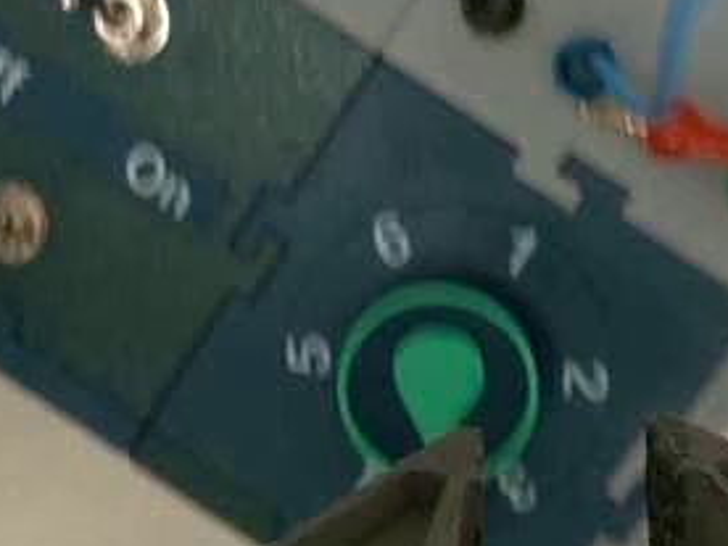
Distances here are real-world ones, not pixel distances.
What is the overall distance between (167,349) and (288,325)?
0.03 meters

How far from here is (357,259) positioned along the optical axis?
0.818 feet

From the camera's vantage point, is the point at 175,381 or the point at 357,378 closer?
the point at 357,378

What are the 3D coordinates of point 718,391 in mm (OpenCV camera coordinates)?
(78, 26, 239)

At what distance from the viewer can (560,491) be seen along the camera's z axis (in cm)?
24.8

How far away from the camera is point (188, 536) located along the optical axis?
360 millimetres

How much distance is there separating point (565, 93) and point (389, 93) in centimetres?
3.8

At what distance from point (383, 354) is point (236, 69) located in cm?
7.1

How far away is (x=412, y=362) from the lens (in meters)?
0.23

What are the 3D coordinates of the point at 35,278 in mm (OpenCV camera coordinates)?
(-73, 1, 264)

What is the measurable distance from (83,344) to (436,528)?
0.18 metres

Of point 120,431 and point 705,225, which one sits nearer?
point 705,225

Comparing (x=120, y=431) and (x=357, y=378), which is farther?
(x=120, y=431)

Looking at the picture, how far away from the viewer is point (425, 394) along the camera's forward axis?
0.752 feet

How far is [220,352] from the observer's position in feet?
0.85

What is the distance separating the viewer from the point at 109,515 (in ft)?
1.19

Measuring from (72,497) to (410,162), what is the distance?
18.3 cm

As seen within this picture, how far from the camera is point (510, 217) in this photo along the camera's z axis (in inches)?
9.52

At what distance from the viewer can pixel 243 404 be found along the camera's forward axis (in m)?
0.26

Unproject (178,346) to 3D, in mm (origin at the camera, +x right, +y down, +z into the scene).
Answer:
(-41, 17, 260)
